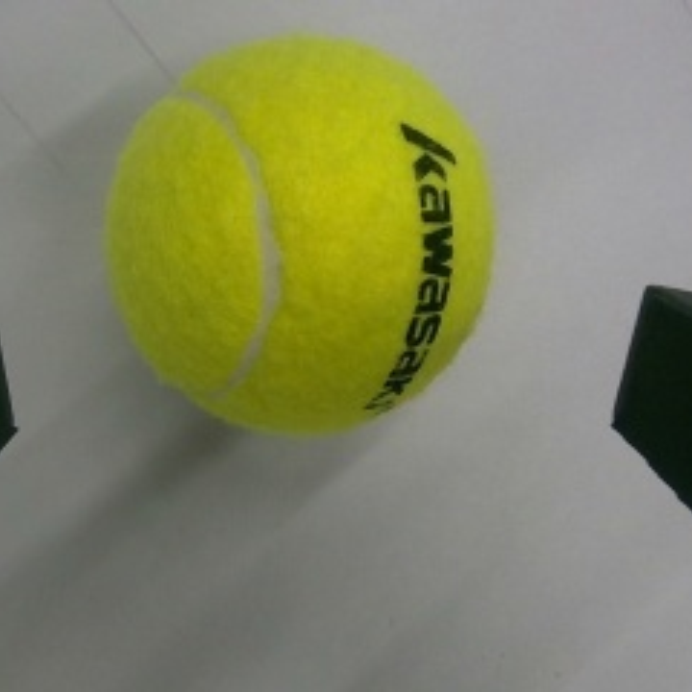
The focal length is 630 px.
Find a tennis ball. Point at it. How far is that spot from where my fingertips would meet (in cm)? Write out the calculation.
Where the fingertips would meet: at (313, 319), depth ≈ 10.8 cm
Tennis ball: at (301, 234), depth ≈ 8.3 cm
Ahead = object depth - fingertip depth = 8.3 - 10.8 = -2.5 cm
Right of the fingertips ≈ -0.3 cm
Down from the fingertips ≈ -1.0 cm
Distance = √(ahead² + right² + down²) = √((-2.5)² + (-0.3)² + (-1.0)²) = 2.7 cm
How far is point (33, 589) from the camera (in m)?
0.139
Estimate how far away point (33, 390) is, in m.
0.137
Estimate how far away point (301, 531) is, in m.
0.151
